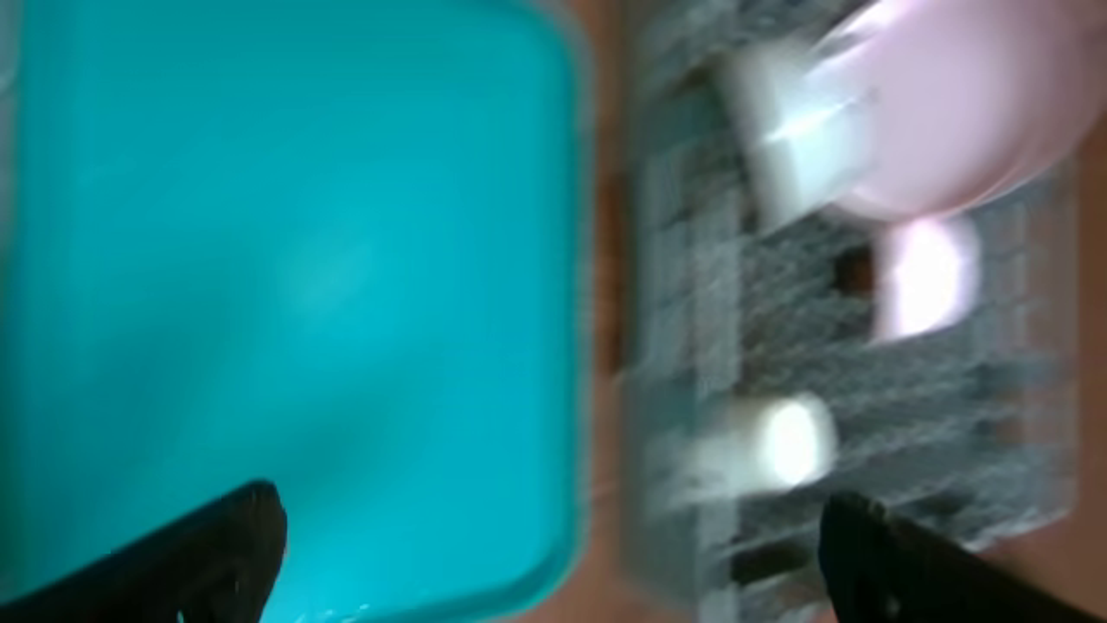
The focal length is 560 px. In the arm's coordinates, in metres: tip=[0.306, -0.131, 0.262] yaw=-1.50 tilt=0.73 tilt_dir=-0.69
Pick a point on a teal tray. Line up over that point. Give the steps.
Teal tray: pixel (294, 317)
Spot straight below the gripper: (311, 388)
Gap right in the image ≈ -0.010 m
Gap up in the image ≈ 0.041 m
Image right, in the arm's axes = (cos(yaw), sin(yaw)) = (cos(-1.50), sin(-1.50)) = (0.071, -0.997)
Image up, in the arm's axes = (-sin(yaw), cos(yaw)) = (0.997, 0.071)
Move = gap right × image right + gap up × image up = -0.010 × (0.071, -0.997) + 0.041 × (0.997, 0.071) = (0.040, 0.013) m
Goal = tip + move = (0.306, -0.131) + (0.040, 0.013) = (0.346, -0.118) m
Distance to move = √(0.040² + 0.013²) = 0.042 m
Already lined up (within 0.02 m)? 0.042 ≥ 0.02, so no
